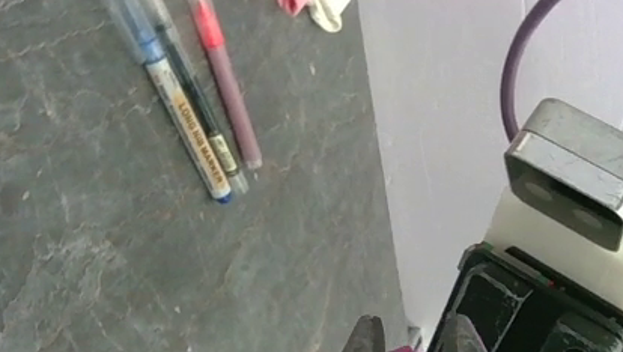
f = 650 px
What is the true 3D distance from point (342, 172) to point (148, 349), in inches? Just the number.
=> 11.9
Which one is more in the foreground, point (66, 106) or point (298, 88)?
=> point (66, 106)
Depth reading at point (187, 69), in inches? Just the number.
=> 15.1
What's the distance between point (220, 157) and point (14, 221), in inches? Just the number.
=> 5.8
